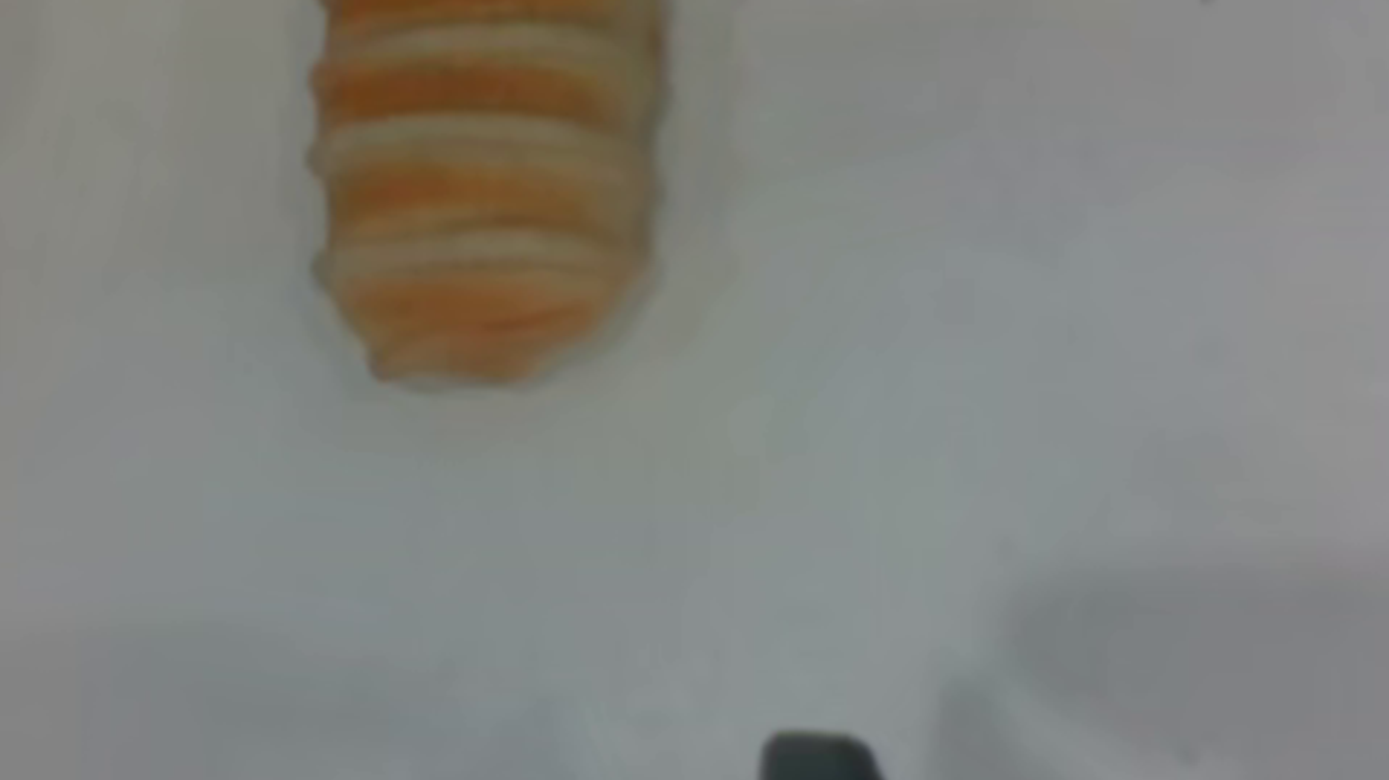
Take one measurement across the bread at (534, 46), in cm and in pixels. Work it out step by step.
True span ≈ 6.3 cm
Edges: (323, 46), (665, 46)
Span in pixels = 665 - 323 = 342 px
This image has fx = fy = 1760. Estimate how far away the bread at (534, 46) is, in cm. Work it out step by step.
Distance from the camera = focal length · true span / span in pixels = 1760 · 6.3 / 342 = 32.4 cm
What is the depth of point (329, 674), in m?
0.337
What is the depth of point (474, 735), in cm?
32.9
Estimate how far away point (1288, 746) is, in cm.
30.3
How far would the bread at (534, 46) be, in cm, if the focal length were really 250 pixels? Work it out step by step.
Distance from the camera = focal length · true span / span in pixels = 250 · 6.3 / 342 = 4.6 cm
